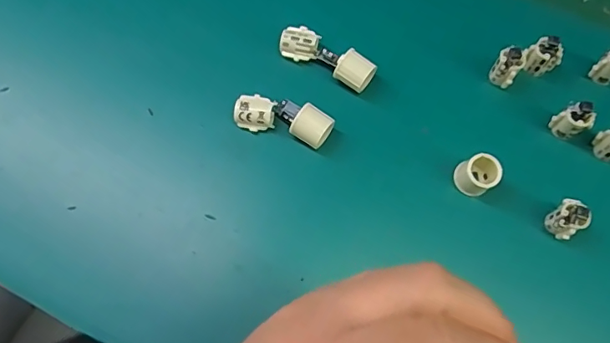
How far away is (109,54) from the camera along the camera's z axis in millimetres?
317

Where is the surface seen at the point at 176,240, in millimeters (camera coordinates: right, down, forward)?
(-70, 38, 270)

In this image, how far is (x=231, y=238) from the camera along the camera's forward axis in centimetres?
27.5

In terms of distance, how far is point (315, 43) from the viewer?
0.976 feet

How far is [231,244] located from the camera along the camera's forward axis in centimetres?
27.4

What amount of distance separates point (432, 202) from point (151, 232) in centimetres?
15.8

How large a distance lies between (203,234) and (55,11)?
185 mm

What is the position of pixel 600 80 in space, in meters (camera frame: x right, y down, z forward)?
(0.177, -0.054, 0.297)

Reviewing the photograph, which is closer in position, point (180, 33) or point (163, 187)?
point (163, 187)

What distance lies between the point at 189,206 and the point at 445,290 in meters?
0.171

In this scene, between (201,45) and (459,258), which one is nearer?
(459,258)

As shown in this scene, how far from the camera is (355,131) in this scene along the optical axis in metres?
0.290

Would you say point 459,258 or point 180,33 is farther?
point 180,33

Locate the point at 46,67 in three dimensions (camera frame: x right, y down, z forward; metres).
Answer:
(-0.167, -0.067, 0.319)

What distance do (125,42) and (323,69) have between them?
0.128 metres

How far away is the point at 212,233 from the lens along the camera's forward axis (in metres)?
0.274

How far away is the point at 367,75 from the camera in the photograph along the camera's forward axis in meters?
0.286

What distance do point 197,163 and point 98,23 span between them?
0.397 ft

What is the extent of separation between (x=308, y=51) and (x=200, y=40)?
0.236 ft

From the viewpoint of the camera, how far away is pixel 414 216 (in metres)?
0.281

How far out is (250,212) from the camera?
28.0 cm
